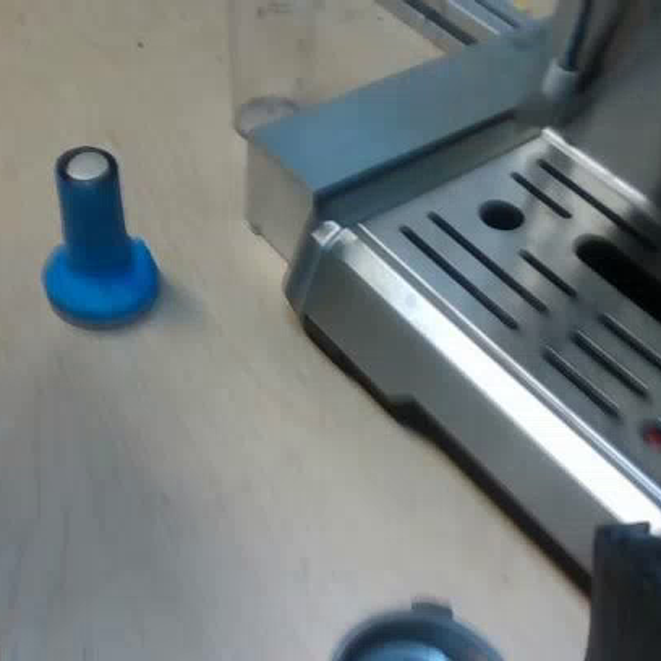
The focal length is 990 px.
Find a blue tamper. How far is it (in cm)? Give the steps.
Location: (101, 276)
Endpoints: (101, 149), (101, 326)
Apparent span = 326 − 149 = 177 px
Real span ≈ 7.5 cm
Depth = focal length × real span ÷ apparent span = 990 × 7.5 ÷ 177 = 41.9 cm
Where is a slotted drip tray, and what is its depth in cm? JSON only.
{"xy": [640, 331], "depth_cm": 37.4}
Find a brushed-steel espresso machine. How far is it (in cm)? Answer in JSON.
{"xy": [522, 226], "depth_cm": 40.9}
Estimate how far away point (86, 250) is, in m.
0.415
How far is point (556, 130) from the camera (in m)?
0.444
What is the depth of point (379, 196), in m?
0.422
